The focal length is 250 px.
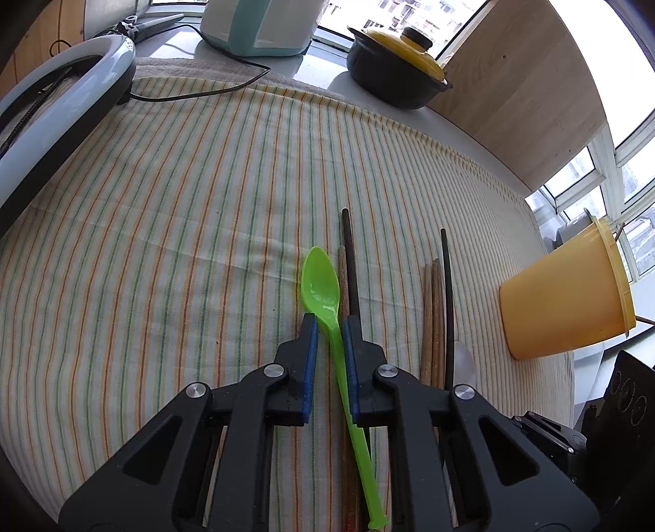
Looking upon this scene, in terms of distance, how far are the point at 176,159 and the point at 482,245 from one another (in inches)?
11.65

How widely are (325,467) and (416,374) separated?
8.0cm

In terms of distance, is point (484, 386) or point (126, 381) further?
point (484, 386)

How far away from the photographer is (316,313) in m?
0.127

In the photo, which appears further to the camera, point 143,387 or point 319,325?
point 319,325

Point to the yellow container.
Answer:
[564, 303]

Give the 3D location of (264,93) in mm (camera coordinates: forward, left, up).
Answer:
(188, 58, 150)

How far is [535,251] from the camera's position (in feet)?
1.136

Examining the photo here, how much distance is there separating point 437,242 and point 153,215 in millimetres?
212

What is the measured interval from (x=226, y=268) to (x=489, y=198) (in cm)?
36.6

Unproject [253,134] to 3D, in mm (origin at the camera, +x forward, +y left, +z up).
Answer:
(167, 56, 93)

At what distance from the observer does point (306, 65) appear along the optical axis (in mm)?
273

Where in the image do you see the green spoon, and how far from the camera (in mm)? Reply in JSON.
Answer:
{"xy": [321, 286], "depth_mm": 135}

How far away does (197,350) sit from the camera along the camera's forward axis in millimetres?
99

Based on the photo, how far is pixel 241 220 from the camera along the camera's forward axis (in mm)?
135

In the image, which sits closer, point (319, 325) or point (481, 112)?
point (319, 325)

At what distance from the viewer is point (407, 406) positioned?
0.061 m

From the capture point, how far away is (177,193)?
12.4 cm

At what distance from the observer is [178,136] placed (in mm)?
138
